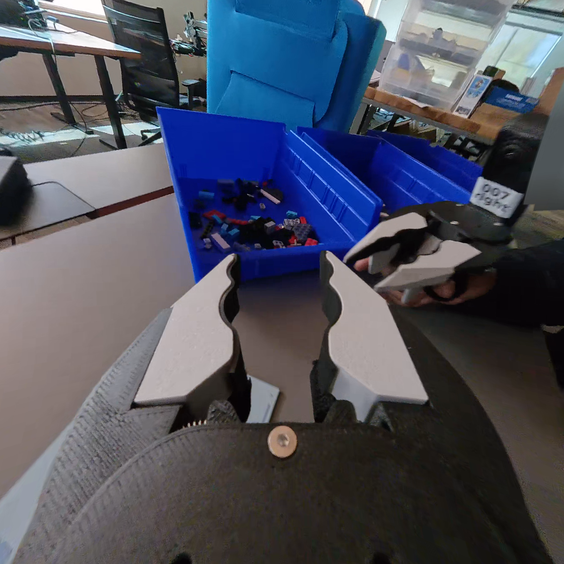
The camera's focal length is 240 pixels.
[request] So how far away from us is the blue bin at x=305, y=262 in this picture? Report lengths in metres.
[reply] 0.280 metres
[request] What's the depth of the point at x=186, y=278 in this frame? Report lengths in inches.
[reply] 10.7 inches
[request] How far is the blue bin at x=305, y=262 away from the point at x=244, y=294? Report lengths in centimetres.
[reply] 8.0 centimetres
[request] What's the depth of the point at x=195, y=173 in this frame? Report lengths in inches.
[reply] 16.8 inches
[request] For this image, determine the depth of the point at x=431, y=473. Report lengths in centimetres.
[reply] 4.6 centimetres
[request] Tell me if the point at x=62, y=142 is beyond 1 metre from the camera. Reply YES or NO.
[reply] YES
